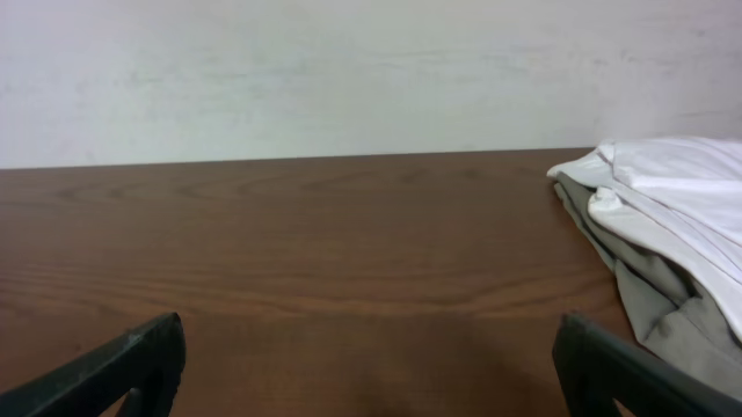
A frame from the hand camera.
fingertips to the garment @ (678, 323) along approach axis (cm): 13.1
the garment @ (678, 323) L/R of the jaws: right
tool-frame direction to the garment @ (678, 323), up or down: down
